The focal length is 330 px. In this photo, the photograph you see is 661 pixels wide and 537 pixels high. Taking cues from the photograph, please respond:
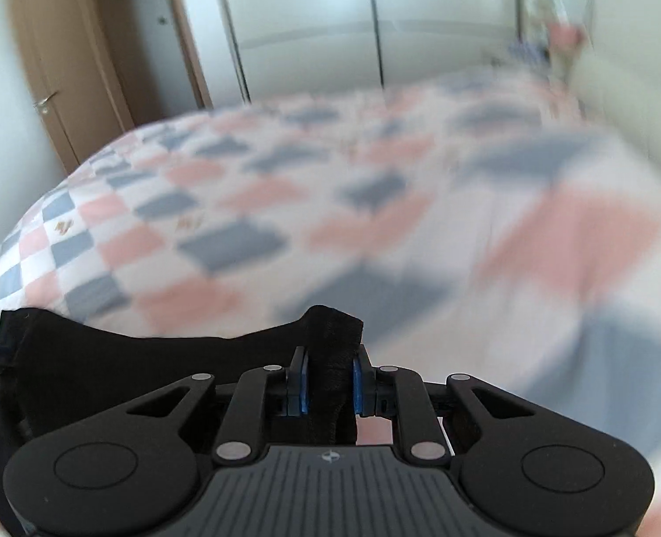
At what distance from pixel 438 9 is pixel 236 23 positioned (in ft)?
3.708

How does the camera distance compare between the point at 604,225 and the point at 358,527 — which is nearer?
the point at 358,527

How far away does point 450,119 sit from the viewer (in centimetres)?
55.3

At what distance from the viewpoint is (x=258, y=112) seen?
3.142ft

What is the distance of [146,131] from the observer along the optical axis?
1139 mm

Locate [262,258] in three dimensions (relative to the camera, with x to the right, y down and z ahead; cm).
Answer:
(-9.0, -1.4, 43.5)

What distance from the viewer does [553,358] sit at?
178 mm

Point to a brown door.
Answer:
[71,70]

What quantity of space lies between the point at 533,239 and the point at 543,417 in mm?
218

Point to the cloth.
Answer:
[115, 369]

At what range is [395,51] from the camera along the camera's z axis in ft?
4.877

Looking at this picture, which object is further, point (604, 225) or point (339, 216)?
point (339, 216)

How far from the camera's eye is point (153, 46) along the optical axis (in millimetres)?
2328

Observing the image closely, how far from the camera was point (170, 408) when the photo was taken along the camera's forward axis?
74 mm

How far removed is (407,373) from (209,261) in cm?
41.2

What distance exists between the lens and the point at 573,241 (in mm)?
207

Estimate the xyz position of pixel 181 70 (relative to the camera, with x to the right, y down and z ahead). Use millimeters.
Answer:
(-1443, -1937, 2529)

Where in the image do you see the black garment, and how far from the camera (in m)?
[332,334], 0.143 m

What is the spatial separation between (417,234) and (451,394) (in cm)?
27.0

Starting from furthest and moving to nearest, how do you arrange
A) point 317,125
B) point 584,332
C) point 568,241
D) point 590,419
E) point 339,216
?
1. point 317,125
2. point 339,216
3. point 568,241
4. point 584,332
5. point 590,419
